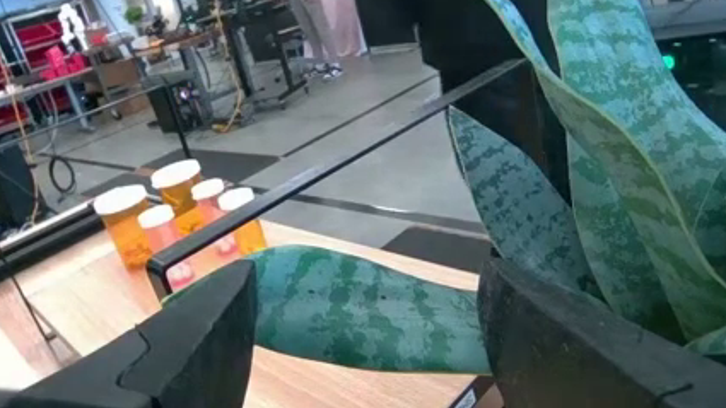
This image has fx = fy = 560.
Depth estimate for the spot at <402, 222>, please.
97.1 inches.
Which has the larger distance to the camera, the spot at <224, 89> or the spot at <610, 5>?
The spot at <224, 89>.
Check whether the distance from the camera to the spot at <585, 86> is below 9 inches. (Y/N)
Y.
the camera and the spot at <393, 306> less than 4 inches apart? (Y/N)
N.
Compared with the spot at <183, 192>, is the spot at <381, 323> closer to the camera? (Y/N)
Y.
Please give distance of the spot at <224, 89> from the spot at <393, 306>.
198.5 inches.
